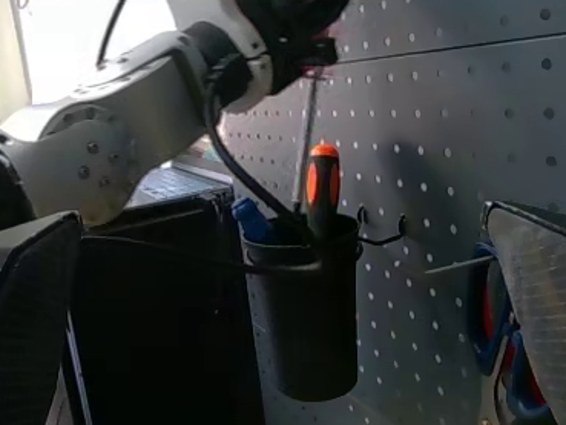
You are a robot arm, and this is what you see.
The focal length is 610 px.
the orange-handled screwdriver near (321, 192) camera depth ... 0.430m.
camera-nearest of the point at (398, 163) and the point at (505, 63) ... The point at (505, 63).
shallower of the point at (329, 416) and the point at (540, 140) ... The point at (540, 140).
